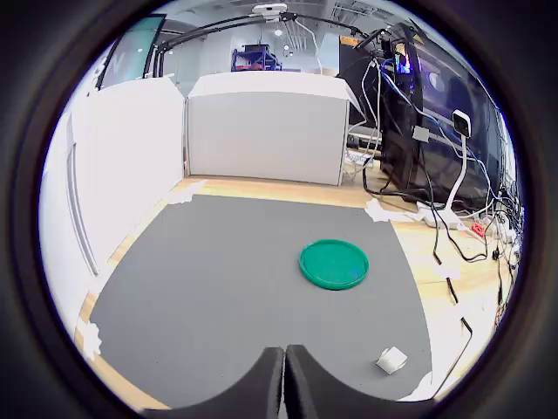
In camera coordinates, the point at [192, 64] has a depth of 3345 millimeters.
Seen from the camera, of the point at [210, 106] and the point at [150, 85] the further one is the point at [210, 106].
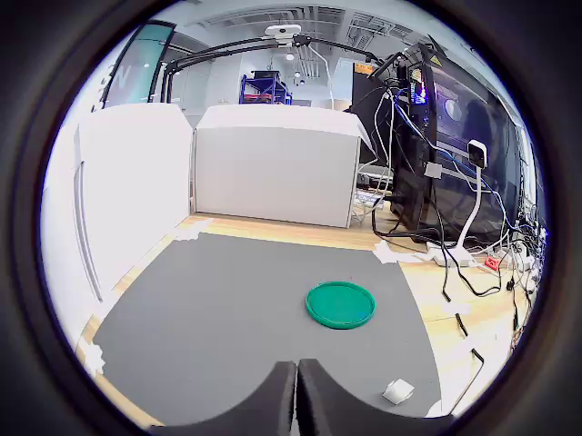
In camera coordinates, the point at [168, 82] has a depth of 460 millimeters.
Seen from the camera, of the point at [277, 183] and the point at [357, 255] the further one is the point at [277, 183].
